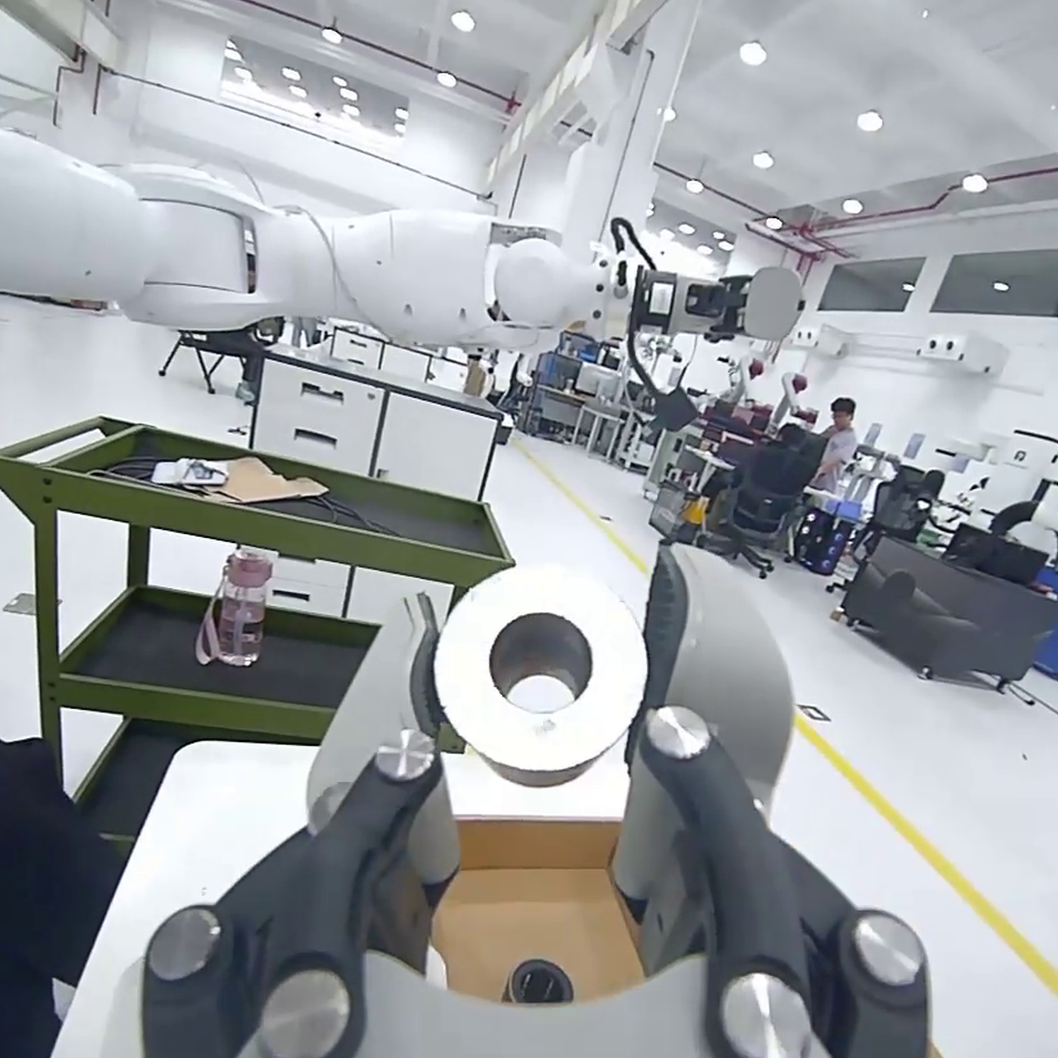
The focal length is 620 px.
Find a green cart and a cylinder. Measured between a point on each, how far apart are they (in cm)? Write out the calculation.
Green cart: at (49, 613), depth ≈ 83.4 cm
Cylinder: at (536, 979), depth ≈ 45.6 cm
Gap in the image plane ≈ 74.3 cm
Depth gap = 83.4 - 45.6 = 37.8 cm
Straight-line distance = sqrt(gap in the image plane^2 + depth gap^2) = sqrt(74.3^2 + 37.8^2) = 83.4 cm
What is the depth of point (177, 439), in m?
1.065
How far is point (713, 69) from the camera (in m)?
4.547
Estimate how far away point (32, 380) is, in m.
3.505
